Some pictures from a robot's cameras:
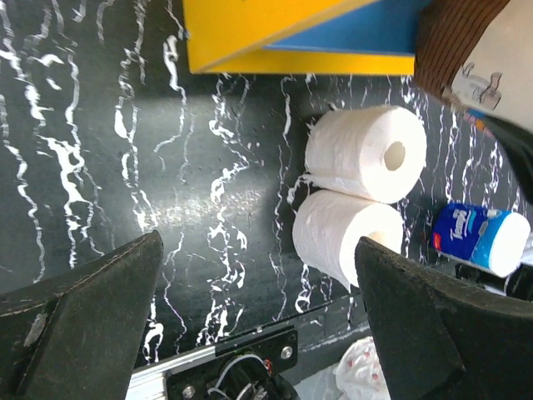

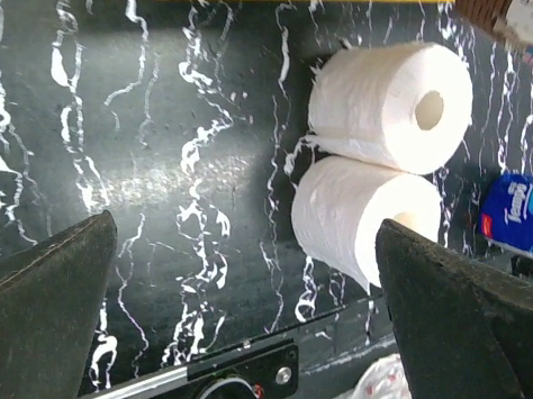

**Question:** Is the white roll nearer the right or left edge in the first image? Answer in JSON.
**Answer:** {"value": "right"}

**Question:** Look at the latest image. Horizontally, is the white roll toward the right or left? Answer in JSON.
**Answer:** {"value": "right"}

